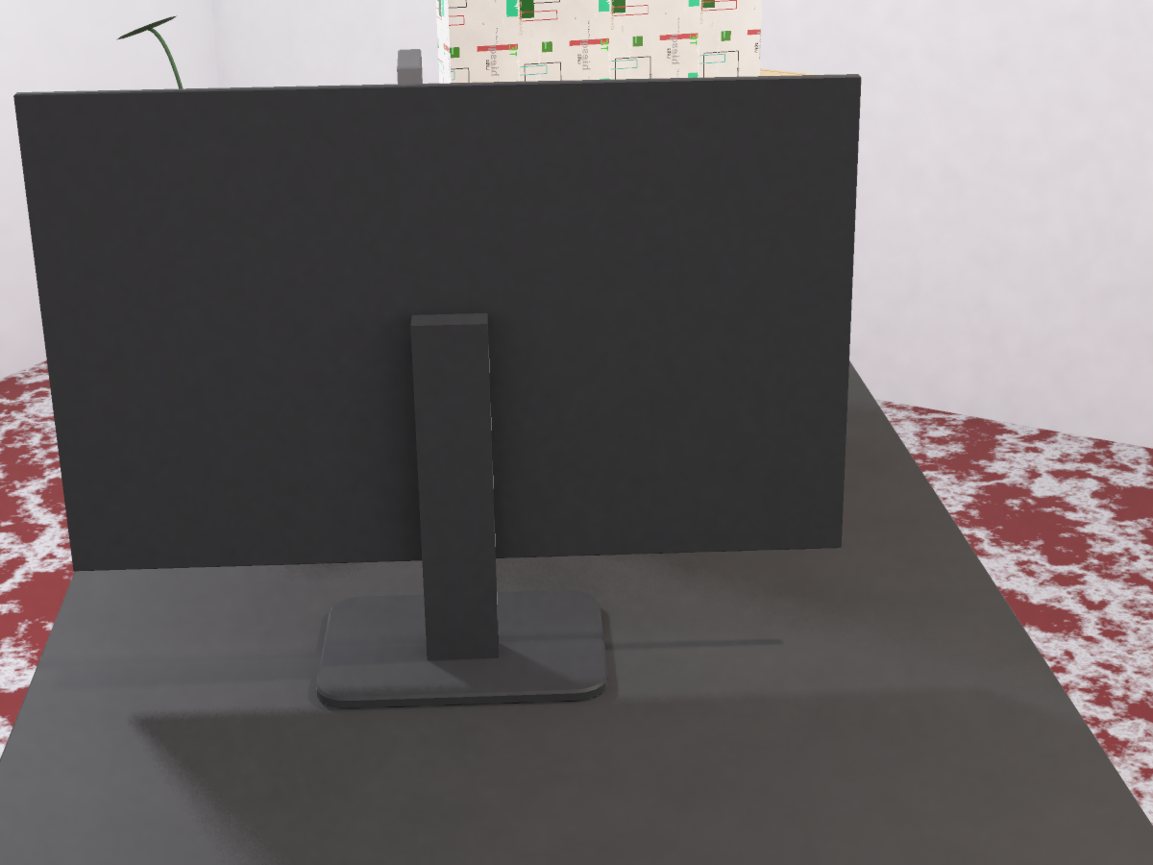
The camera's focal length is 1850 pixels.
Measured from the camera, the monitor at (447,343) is 1.33 metres away.
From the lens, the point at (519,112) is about 1.30 metres away.
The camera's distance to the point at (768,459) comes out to 1.40 metres.
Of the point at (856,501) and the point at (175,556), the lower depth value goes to the point at (175,556).
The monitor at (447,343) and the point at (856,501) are 0.54 metres apart.
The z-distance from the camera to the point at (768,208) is 1.33 metres.
